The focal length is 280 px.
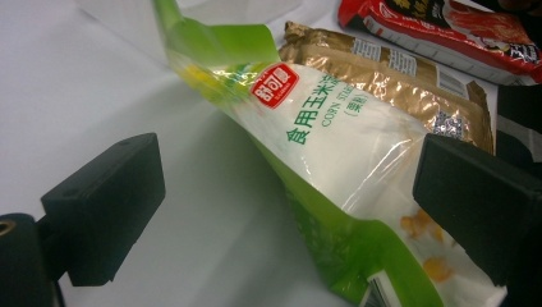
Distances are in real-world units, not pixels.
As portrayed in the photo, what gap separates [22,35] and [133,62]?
0.270ft

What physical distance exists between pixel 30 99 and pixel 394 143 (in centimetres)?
21.6

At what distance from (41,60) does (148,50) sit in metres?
0.07

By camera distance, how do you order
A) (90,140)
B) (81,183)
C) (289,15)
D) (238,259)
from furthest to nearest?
(289,15), (90,140), (238,259), (81,183)

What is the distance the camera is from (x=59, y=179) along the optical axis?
147 millimetres

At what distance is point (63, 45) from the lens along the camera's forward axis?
210 millimetres

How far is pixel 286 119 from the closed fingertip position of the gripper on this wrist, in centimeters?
4.2

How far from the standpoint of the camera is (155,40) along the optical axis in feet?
0.67

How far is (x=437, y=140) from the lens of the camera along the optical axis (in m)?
0.08

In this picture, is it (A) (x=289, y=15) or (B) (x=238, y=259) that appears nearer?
(B) (x=238, y=259)

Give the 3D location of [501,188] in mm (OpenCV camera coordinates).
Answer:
(54, 8, 64)

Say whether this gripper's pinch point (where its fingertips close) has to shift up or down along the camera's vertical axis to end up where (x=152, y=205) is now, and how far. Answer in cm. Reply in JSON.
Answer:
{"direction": "down", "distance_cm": 2.1}

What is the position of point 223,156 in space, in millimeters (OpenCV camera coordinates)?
(-31, 2, 178)

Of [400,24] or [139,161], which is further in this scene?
[400,24]

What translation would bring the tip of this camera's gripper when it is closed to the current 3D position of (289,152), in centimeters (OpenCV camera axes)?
(0.4, 0.4, 2.5)

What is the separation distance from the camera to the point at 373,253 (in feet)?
0.41

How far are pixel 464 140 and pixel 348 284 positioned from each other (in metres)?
0.15

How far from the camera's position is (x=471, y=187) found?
0.234 ft

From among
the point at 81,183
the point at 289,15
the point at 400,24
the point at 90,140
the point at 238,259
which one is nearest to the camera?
the point at 81,183

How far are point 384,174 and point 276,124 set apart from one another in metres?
0.06

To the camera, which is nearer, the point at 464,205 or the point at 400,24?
the point at 464,205

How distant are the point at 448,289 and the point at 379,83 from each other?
0.16 meters

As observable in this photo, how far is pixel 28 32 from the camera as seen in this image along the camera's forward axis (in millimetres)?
210

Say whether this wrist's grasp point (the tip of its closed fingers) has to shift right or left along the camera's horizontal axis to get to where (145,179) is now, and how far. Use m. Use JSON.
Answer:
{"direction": "left", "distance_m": 0.043}

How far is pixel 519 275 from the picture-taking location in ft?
0.20

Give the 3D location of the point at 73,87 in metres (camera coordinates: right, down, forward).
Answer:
(-0.134, -0.045, 0.187)

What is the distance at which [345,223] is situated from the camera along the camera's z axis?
118mm
